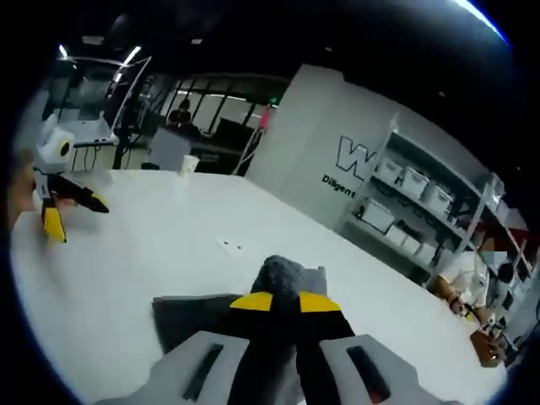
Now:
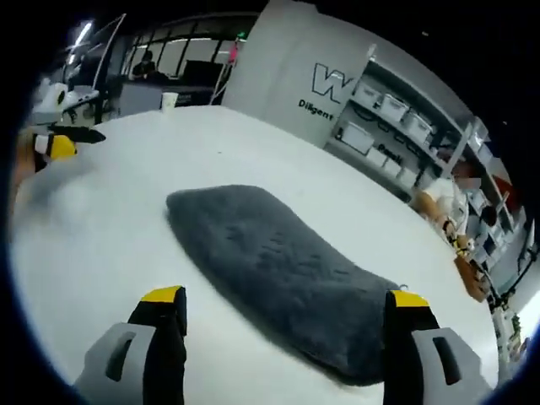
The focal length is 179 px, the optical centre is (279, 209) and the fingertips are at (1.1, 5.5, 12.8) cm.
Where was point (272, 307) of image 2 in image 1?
out of view
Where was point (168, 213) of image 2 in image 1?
[153, 314]
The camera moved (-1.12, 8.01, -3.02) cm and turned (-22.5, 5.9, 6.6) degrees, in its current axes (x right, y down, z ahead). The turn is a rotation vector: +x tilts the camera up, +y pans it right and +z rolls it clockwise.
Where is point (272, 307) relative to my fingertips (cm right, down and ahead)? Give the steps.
Same point in image 1: out of view, so can't triangulate
Estimated depth ≈ 16.4 cm
Right of the camera ≈ -0.7 cm
Down from the camera ≈ 10.0 cm
From the fingertips = (right, down, depth) - fingertips = (-0.7, 10.0, 16.4) - (1.1, 5.5, 12.8) = (-1.8, 4.5, 3.6) cm
Between the fingers? no
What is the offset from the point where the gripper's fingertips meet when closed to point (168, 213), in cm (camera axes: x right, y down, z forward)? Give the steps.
Same point in image 1: (153, 314)
Lens distortion: too large to triangulate
Estimated depth ≈ 22.5 cm
Right of the camera ≈ -16.2 cm
Down from the camera ≈ 0.6 cm
From the fingertips = (right, down, depth) - fingertips = (-16.2, 0.6, 22.5) - (1.1, 5.5, 12.8) = (-17.3, -4.9, 9.7) cm
Between the fingers? no
